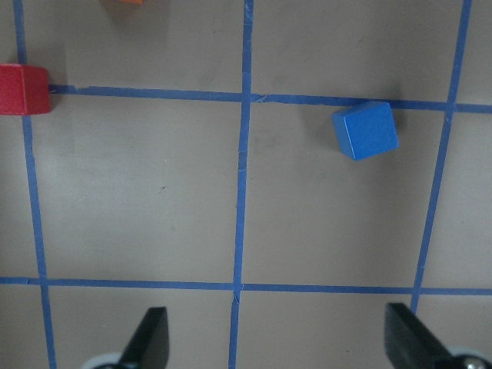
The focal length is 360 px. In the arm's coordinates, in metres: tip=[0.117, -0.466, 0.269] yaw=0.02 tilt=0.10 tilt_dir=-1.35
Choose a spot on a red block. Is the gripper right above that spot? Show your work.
Red block: pixel (24, 92)
Spot straight below the gripper: (253, 188)
Offset right in the image ~ -0.227 m
Offset up in the image ~ 0.115 m
Image right, in the arm's axes = (cos(yaw), sin(yaw)) = (cos(0.02), sin(0.02)) = (1.000, 0.020)
Image up, in the arm's axes = (-sin(yaw), cos(yaw)) = (-0.020, 1.000)
Move = offset right * image right + offset up * image up = -0.227 * (1.000, 0.020) + 0.115 * (-0.020, 1.000) = (-0.229, 0.110) m
Target = tip + move = (0.117, -0.466) + (-0.229, 0.110) = (-0.112, -0.356) m
Distance to move = sqrt((-0.229)**2 + 0.110**2) = 0.254 m
Lined up (within 0.02 m)? 0.254 >= 0.02, so no
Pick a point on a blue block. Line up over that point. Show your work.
Blue block: pixel (364, 127)
Spot straight below the gripper: (253, 188)
Offset right in the image ~ 0.114 m
Offset up in the image ~ 0.074 m
Image right, in the arm's axes = (cos(yaw), sin(yaw)) = (cos(0.02), sin(0.02)) = (1.000, 0.020)
Image up, in the arm's axes = (-sin(yaw), cos(yaw)) = (-0.020, 1.000)
Move = offset right * image right + offset up * image up = 0.114 * (1.000, 0.020) + 0.074 * (-0.020, 1.000) = (0.113, 0.076) m
Target = tip + move = (0.117, -0.466) + (0.113, 0.076) = (0.230, -0.390) m
Distance to move = sqrt(0.113**2 + 0.076**2) = 0.136 m
Lined up before the move (within 0.02 m)? 0.136 >= 0.02, so no
